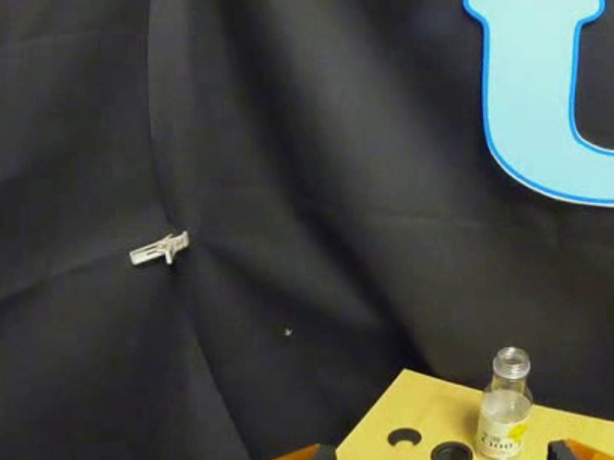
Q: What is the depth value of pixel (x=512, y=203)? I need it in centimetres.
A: 54.8 centimetres.
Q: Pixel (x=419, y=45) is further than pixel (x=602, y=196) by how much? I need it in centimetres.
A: 7.4 centimetres.
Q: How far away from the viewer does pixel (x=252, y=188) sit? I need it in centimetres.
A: 75.9 centimetres.
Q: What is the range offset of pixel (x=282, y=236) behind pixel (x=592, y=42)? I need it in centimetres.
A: 33.4 centimetres.
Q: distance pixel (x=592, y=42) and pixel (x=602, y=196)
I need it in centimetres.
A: 20.6 centimetres.
